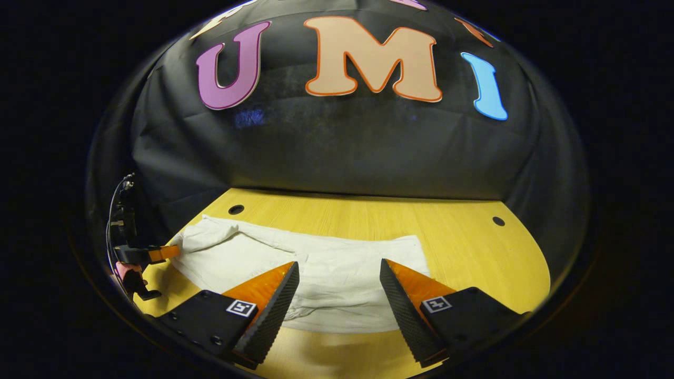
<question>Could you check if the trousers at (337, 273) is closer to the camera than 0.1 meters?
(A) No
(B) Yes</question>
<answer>(A)</answer>
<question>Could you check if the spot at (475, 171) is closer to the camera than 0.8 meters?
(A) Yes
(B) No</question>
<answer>(A)</answer>
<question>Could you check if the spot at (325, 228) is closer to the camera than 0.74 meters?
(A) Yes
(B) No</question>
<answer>(A)</answer>
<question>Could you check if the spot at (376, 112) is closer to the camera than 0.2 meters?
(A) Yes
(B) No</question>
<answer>(B)</answer>
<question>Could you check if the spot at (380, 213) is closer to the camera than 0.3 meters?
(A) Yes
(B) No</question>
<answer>(B)</answer>
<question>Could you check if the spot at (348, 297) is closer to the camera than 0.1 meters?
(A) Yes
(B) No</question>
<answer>(B)</answer>
